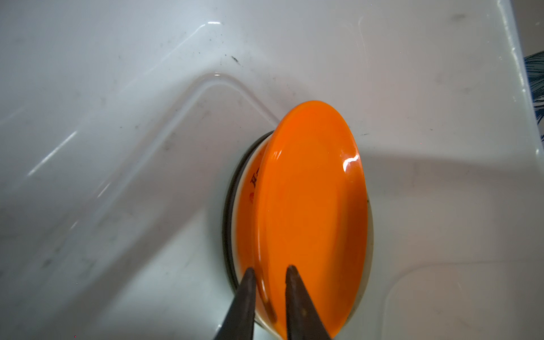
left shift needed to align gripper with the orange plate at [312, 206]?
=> nope
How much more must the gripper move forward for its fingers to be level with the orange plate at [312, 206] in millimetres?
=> 58mm
